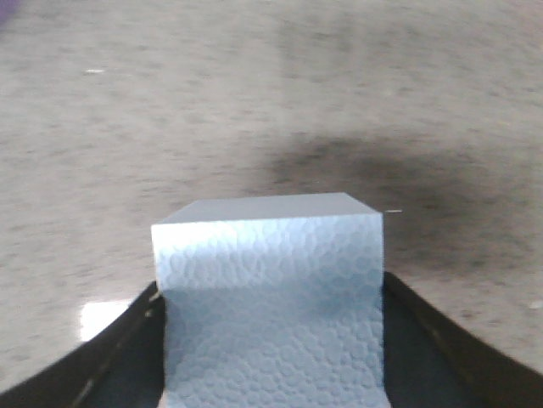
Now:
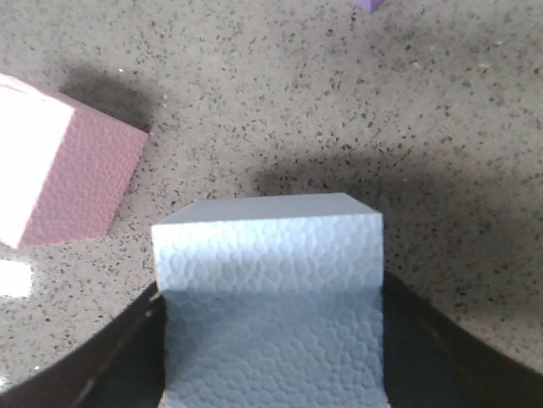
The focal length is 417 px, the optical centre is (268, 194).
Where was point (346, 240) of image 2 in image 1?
moved
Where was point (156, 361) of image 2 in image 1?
on the gripper
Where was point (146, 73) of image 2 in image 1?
out of view
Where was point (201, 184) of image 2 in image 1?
out of view
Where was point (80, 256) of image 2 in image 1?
out of view
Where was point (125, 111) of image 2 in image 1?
out of view
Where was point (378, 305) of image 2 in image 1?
on the gripper
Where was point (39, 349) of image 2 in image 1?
out of view
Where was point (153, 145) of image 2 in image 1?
out of view
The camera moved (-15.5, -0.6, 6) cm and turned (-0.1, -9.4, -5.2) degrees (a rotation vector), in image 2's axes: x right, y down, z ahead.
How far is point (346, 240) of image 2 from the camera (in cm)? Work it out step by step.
Match in image 1: it moved, so can't triangulate
Depth by eye ≈ 10.8 cm
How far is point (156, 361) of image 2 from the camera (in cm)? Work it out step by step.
Match in image 1: it moves with the camera, so can't triangulate
Depth by eye ≈ 9.8 cm
